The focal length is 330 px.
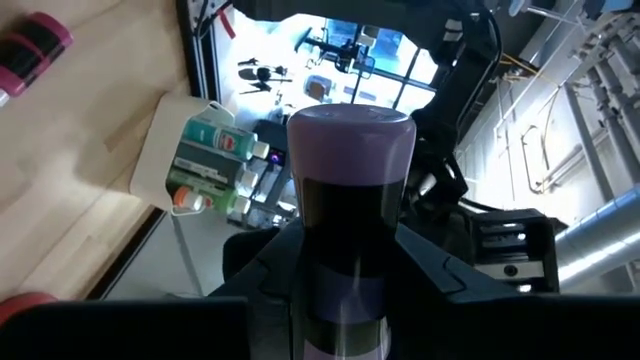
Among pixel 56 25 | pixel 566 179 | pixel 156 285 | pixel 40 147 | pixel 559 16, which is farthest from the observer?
pixel 559 16

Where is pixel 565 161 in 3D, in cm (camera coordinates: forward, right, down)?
(316.9, 243.4, -15.0)

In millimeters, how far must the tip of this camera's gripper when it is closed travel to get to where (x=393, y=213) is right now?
27

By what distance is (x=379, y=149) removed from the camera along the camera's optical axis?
2.97 inches

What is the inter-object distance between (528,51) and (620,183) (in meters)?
2.581

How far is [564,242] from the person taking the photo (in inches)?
83.52

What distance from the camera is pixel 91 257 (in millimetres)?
476

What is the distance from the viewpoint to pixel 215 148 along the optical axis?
0.585 metres

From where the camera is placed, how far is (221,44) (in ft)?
2.050

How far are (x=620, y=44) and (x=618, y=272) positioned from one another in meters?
2.297

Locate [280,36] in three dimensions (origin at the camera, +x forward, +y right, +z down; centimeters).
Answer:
(340.1, -39.8, -147.1)

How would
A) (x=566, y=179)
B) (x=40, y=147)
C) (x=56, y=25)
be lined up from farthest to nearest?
(x=566, y=179) > (x=40, y=147) > (x=56, y=25)

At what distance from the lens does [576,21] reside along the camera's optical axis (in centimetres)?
372.2

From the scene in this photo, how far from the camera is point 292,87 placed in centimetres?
453.8

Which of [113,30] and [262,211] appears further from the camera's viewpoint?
[262,211]

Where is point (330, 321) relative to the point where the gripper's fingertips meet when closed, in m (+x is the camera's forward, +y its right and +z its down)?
(-0.020, -0.007, 0.021)

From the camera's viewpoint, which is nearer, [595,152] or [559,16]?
[595,152]

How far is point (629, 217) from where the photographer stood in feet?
5.974

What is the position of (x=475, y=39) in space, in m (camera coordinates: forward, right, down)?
(0.393, 0.192, -0.167)

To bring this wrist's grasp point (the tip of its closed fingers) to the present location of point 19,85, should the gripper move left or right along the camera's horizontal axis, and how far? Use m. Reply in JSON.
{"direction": "left", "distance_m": 0.262}

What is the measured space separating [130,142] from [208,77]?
196 millimetres

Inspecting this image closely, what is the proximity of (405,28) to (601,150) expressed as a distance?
11.015 ft

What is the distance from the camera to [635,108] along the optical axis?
2.598 m

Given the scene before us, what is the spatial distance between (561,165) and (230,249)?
3.840m

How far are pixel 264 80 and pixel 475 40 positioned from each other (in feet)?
7.521

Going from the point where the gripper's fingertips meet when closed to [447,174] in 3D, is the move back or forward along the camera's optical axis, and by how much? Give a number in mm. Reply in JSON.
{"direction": "forward", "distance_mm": 165}
